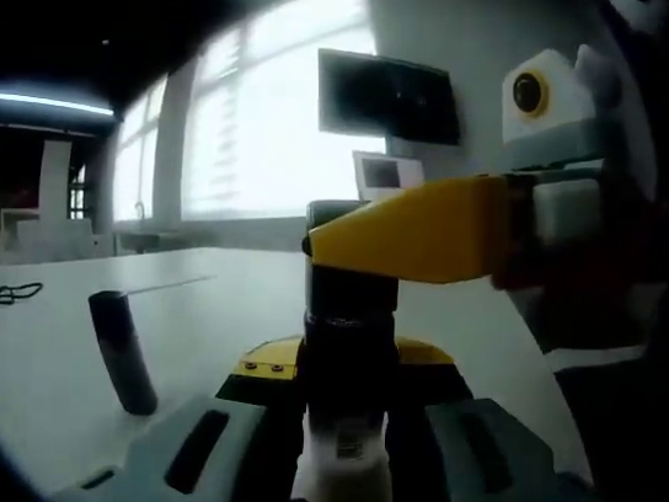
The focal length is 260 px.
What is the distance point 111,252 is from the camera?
217.8 centimetres

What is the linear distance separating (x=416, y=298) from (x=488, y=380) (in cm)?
25.4

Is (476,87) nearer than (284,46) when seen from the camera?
Yes

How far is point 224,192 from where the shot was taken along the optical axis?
1.65 m

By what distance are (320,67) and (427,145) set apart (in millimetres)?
592

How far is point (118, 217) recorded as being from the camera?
2.60m

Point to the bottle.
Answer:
[348, 484]

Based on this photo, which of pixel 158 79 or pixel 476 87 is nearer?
pixel 476 87

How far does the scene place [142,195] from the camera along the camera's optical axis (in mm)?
2222

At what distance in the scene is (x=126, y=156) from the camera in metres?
2.40

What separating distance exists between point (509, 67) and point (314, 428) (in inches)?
57.31

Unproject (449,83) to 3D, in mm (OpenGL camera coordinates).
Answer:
(542, 773, -947)

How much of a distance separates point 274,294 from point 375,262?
418 mm

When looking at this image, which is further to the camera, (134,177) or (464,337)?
(134,177)

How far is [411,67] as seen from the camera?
893mm

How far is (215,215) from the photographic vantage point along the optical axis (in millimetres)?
1715

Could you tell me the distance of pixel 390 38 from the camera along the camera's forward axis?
103.8 centimetres

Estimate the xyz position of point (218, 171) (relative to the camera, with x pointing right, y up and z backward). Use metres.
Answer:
(-0.826, 0.549, -1.659)
